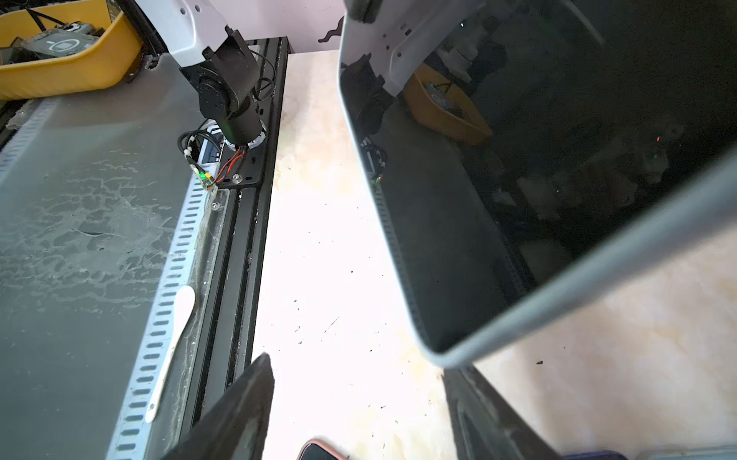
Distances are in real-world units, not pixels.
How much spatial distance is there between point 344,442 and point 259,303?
0.554ft

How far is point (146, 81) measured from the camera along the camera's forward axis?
0.56 meters

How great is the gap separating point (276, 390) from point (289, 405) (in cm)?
2.0

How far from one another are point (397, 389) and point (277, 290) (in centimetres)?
17.6

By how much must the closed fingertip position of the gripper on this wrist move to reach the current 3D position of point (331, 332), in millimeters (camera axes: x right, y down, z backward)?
(-33, 71, -206)

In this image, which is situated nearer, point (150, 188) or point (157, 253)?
point (157, 253)

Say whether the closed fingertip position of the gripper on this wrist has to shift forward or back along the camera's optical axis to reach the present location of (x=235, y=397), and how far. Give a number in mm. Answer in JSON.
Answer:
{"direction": "back", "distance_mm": 23}

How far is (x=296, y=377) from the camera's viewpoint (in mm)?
281

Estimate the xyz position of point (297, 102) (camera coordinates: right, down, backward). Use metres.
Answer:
(-0.121, -0.215, -0.502)

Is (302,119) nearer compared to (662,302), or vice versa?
(662,302)

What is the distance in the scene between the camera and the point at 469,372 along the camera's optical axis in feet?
0.26

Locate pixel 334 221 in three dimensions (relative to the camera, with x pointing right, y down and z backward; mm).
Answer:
(-35, 0, -372)

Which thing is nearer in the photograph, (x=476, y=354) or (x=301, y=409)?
(x=476, y=354)

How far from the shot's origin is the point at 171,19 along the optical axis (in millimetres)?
284

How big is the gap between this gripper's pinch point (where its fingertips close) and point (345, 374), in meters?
0.21

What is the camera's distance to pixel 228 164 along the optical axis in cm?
41.6

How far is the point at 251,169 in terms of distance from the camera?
0.41 metres

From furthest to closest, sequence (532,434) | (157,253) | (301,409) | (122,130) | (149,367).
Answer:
(122,130) → (157,253) → (149,367) → (301,409) → (532,434)

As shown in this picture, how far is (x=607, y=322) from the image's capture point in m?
0.29

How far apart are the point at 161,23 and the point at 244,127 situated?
14.2 cm

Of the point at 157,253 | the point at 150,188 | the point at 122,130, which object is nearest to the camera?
the point at 157,253

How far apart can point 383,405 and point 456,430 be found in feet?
0.69

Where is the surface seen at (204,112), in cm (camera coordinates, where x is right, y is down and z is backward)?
(-22.2, -14.5, -36.8)

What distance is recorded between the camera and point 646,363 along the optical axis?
271 mm

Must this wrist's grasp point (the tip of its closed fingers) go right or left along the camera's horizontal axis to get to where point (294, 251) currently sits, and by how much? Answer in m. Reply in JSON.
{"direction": "left", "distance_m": 0.089}

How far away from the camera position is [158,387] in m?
0.27

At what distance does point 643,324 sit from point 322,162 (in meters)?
0.45
